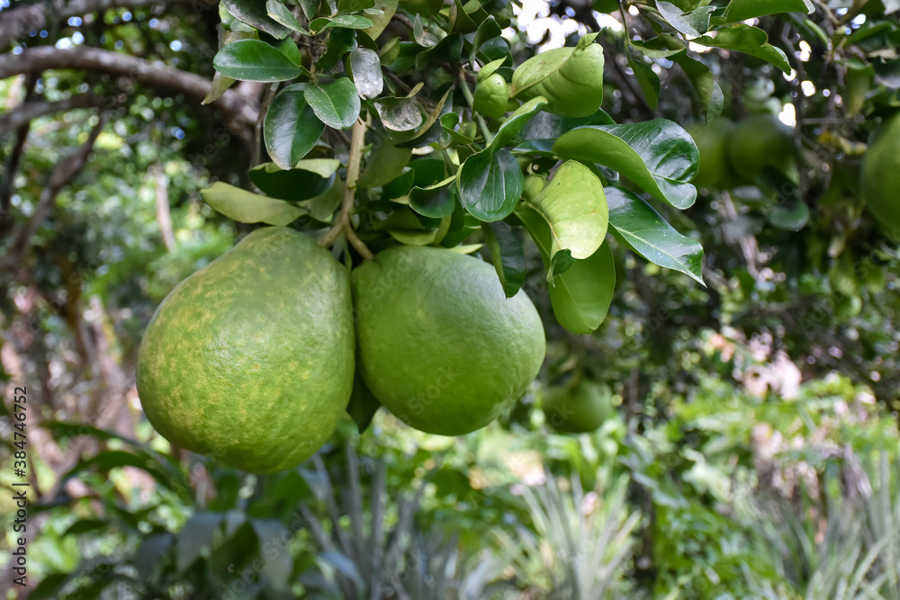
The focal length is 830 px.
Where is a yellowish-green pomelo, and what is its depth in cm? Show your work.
Location: (253, 353)
Endpoints: (199, 452), (314, 242)
Apparent size = √((314 − 199)² + (452 − 242)²) = 239 px
Physical size ≈ 16.5 cm
Depth = focal length × physical size / apparent size = 830 × 16.5 / 239 = 57.3 cm
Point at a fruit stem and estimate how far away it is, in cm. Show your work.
Location: (349, 196)
Endpoints: (353, 246), (358, 119)
Apparent size = √((358 − 353)² + (246 − 119)²) = 127 px
Physical size ≈ 9.9 cm
Depth = focal length × physical size / apparent size = 830 × 9.9 / 127 = 64.7 cm
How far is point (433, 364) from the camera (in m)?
0.590
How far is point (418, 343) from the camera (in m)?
0.591
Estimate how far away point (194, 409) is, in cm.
55.2
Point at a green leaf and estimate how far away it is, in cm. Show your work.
Location: (640, 156)
Endpoints: (564, 133), (696, 173)
Apparent size = √((696 − 564)² + (173 − 133)²) = 138 px
Physical size ≈ 8.1 cm
Depth = focal length × physical size / apparent size = 830 × 8.1 / 138 = 48.7 cm
